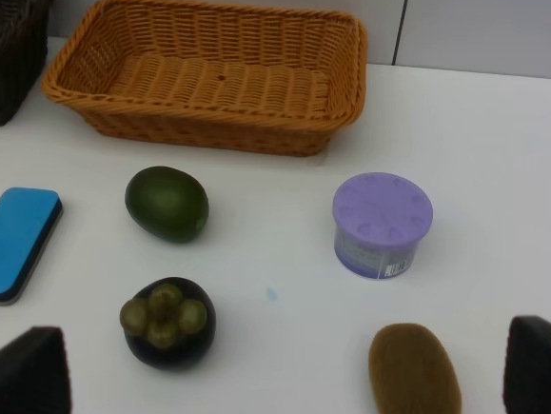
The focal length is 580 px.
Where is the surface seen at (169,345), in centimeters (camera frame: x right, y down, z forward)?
(-6.8, 8.9, 37.4)

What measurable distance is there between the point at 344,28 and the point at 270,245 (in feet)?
0.921

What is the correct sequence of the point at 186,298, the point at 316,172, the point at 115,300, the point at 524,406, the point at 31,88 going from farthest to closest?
1. the point at 31,88
2. the point at 316,172
3. the point at 115,300
4. the point at 186,298
5. the point at 524,406

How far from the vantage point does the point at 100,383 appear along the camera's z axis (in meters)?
0.405

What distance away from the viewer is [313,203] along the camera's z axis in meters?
0.526

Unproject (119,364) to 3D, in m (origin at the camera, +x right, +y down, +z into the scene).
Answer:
(-0.111, 0.112, 0.415)

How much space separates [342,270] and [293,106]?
0.223 meters

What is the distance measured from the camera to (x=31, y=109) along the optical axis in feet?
1.990

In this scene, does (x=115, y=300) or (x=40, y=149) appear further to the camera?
(x=40, y=149)

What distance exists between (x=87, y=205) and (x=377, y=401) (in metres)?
0.301

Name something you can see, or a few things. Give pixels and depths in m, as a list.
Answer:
- mangosteen (166, 323): 0.376 m

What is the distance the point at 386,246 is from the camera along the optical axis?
42.7cm

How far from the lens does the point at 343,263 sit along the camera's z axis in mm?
476

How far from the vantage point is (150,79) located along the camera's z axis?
0.651 meters

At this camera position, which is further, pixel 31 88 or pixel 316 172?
pixel 31 88

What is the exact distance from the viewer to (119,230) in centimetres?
49.8

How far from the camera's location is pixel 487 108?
0.628m

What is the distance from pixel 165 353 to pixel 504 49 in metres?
0.502
